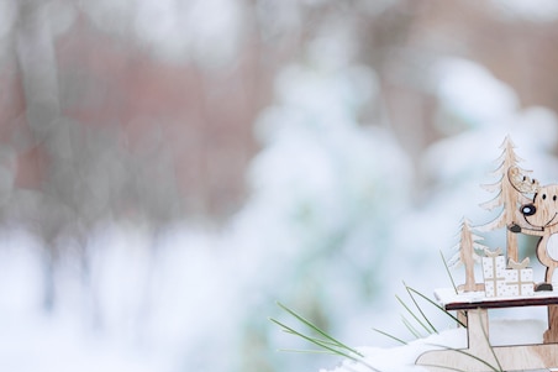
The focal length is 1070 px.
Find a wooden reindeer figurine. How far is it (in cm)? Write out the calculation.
Position in the image: (552, 221)
Endpoints: (549, 184), (552, 289)
Apparent span = sqrt((552 - 549)^2 + (289 - 184)^2) = 105 px
Actual span ≈ 4.3 cm
Depth = focal length * actual span / apparent span = 1070 * 4.3 / 105 = 43.8 cm
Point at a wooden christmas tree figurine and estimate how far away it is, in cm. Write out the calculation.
Position in the image: (505, 198)
Endpoints: (505, 137), (508, 262)
Apparent span = sqrt((508 - 505)^2 + (262 - 137)^2) = 125 px
Actual span ≈ 5.1 cm
Depth = focal length * actual span / apparent span = 1070 * 5.1 / 125 = 43.7 cm
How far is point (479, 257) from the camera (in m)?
0.44
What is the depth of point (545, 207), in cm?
44.0
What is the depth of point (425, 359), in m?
0.40
